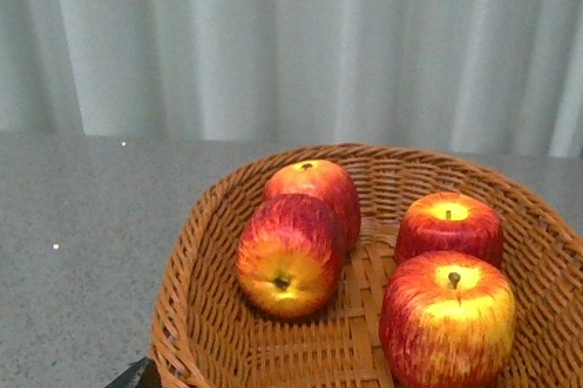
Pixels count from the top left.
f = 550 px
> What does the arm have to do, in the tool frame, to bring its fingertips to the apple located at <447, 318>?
Right: 4.4 cm, down: 8.3 cm, forward: 12.6 cm.
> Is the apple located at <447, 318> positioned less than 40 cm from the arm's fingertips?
Yes.
